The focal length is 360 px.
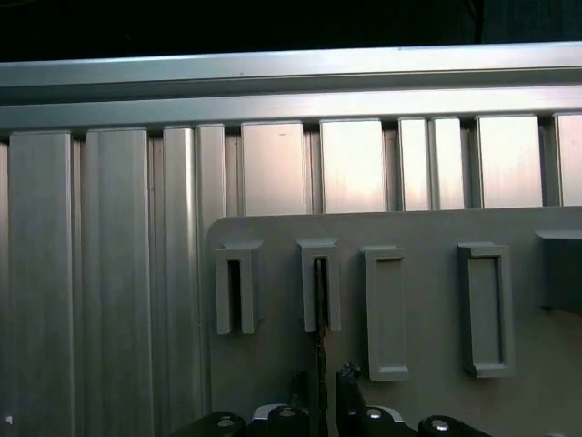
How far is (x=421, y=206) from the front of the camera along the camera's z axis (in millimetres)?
178

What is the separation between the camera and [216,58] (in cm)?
17.8

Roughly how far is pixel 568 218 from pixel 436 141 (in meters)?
0.074

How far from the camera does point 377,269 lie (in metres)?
0.163

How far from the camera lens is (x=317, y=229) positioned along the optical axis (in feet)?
0.564

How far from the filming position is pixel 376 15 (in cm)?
101.8

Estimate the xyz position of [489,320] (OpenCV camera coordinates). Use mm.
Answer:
(91, 44, 162)

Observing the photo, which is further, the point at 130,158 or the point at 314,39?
the point at 314,39

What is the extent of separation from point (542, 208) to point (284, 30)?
1.011 metres

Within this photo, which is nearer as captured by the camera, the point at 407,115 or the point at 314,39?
the point at 407,115

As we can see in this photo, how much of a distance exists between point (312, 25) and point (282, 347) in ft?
3.449

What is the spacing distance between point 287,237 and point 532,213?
120 mm

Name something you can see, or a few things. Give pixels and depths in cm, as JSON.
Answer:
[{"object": "ram", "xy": [320, 300], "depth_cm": 15.1}]

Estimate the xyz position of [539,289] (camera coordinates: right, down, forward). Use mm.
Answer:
(120, 32, 171)

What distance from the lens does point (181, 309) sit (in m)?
0.176

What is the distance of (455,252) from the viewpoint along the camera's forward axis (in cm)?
17.2

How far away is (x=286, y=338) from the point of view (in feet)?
0.563
